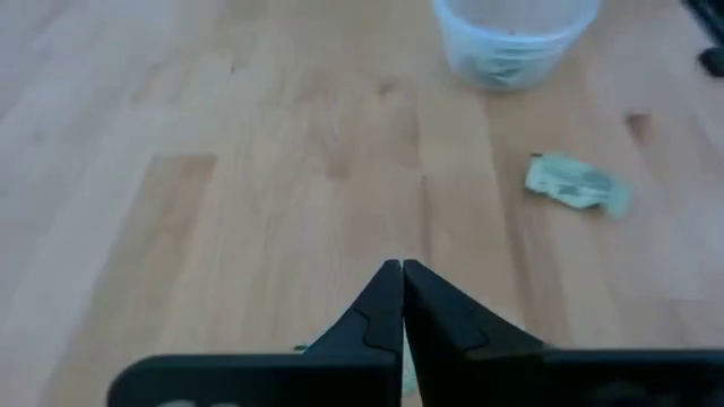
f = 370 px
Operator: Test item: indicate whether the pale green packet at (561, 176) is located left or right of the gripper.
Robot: In the photo, the pale green packet at (561, 176) is found to the right of the gripper.
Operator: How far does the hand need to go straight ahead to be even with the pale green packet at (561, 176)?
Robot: In the gripper's forward direction, the gap from the tips to the pale green packet at (561, 176) measures 119 mm.
